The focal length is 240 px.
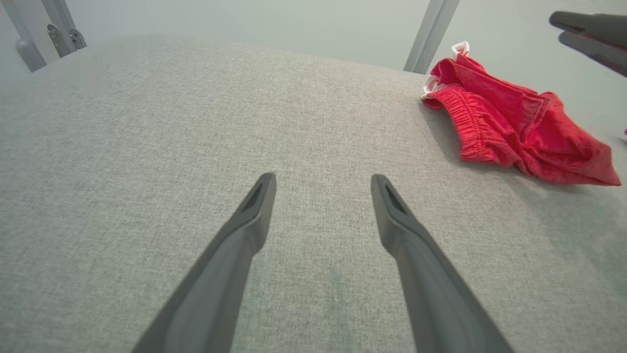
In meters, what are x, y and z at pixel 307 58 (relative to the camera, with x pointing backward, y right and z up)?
(-0.377, -0.010, 0.172)

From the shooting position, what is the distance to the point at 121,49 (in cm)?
32.0

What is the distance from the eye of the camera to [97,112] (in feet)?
0.699

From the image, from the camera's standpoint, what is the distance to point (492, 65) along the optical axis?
677 millimetres

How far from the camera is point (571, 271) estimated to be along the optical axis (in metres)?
0.167

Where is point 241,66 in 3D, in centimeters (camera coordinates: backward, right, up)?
(-30.9, -9.5, 13.0)

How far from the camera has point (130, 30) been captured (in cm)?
66.3

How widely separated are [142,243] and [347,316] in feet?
0.424

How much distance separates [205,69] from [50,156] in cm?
17.8

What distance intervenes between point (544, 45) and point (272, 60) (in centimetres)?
76.9

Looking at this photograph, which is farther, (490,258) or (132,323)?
(490,258)

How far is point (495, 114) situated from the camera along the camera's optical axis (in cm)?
21.7

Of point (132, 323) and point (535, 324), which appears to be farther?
point (535, 324)

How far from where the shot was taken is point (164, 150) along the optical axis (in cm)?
18.9

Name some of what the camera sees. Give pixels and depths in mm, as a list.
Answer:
- garment (510, 127): 211 mm

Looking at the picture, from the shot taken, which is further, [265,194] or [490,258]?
[490,258]

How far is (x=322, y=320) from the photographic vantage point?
0.130 metres

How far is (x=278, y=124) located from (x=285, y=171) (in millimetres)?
60
